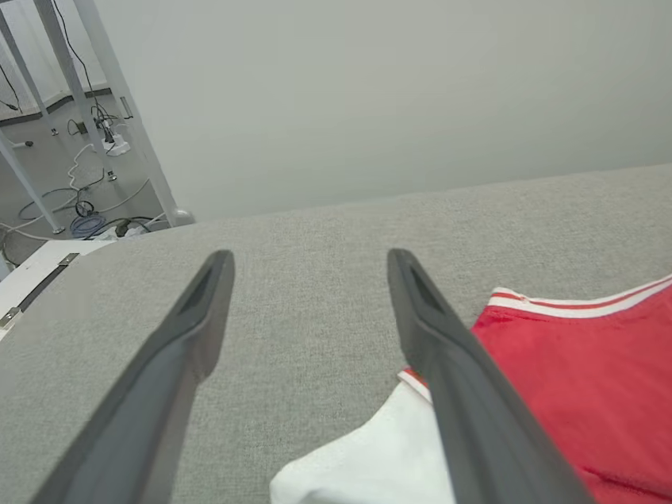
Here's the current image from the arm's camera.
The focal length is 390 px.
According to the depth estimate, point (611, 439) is 0.180 metres from the camera.
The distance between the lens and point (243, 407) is 0.237 metres.
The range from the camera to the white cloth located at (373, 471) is 0.185 metres.
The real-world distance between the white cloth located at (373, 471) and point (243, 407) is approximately 0.091 metres.
